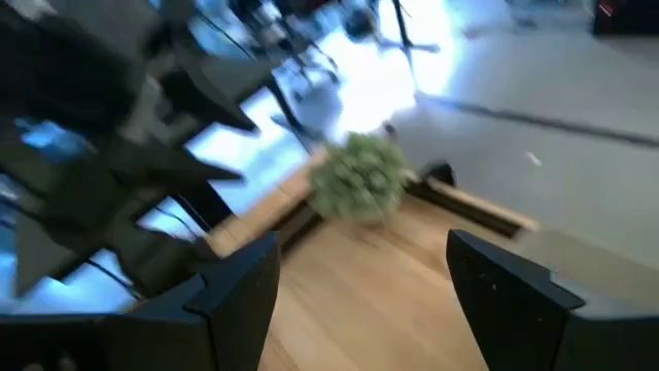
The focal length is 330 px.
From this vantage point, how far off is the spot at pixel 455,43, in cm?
Depth: 296.8 centimeters.

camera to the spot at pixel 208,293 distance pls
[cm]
6.6 centimeters, roughly.

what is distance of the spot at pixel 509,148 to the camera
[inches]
Maybe 70.0 inches.

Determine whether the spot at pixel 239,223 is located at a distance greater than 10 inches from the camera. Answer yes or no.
yes

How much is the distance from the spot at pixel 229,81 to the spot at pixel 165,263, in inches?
25.4 inches or so.

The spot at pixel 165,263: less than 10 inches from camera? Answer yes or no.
no

